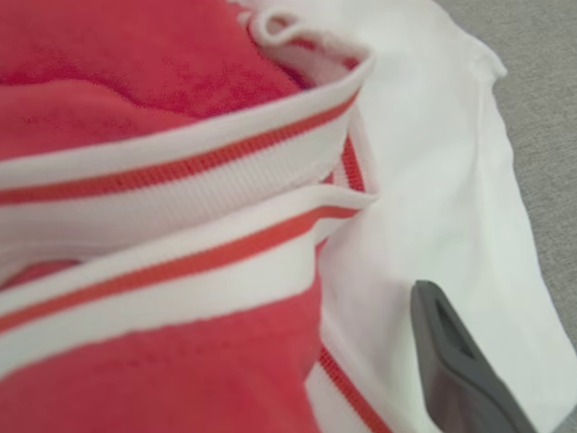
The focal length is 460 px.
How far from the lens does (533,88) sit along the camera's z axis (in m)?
0.161

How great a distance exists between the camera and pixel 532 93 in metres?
0.160

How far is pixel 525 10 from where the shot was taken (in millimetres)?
186

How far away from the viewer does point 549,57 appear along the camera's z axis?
0.171 meters

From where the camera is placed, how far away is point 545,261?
0.125 meters

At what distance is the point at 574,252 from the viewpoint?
0.421 ft

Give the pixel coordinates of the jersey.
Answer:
(69, 80)

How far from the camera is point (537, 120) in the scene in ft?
0.503
